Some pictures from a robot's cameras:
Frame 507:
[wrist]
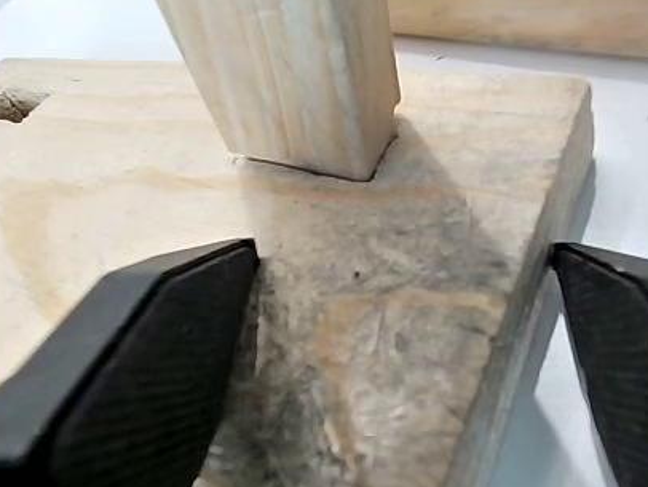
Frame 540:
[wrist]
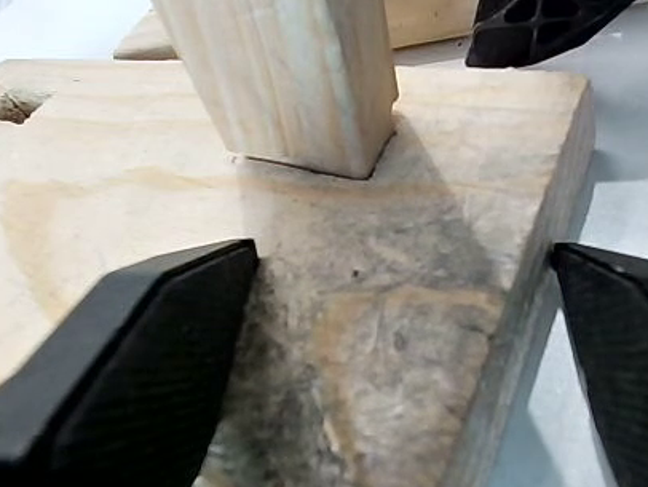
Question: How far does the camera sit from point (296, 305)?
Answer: Point (296, 305) sits about 94 millimetres away.

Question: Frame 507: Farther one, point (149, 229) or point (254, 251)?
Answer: Point (149, 229), by depth.

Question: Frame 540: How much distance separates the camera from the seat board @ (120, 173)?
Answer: 138 millimetres or so.

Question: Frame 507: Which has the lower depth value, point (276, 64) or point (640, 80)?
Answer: I'd say point (276, 64).

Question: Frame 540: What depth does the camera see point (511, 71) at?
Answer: About 107 millimetres from the camera.

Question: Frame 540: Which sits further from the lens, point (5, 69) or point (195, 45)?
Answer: Looks like point (5, 69).

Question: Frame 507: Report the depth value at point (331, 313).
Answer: Approximately 90 millimetres.

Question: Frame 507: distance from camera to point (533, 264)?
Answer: 86 millimetres from the camera.

